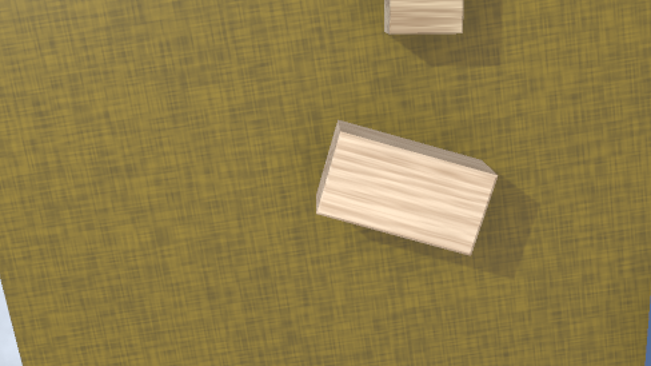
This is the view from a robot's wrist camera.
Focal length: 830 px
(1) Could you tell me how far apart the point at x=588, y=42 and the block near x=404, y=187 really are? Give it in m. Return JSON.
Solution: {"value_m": 0.13}
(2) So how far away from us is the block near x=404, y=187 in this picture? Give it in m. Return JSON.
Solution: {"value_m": 0.40}
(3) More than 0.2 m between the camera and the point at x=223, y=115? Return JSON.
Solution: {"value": true}
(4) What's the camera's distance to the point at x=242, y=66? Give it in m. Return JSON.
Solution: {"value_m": 0.43}
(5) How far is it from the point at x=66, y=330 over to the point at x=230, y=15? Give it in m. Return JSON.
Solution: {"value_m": 0.20}
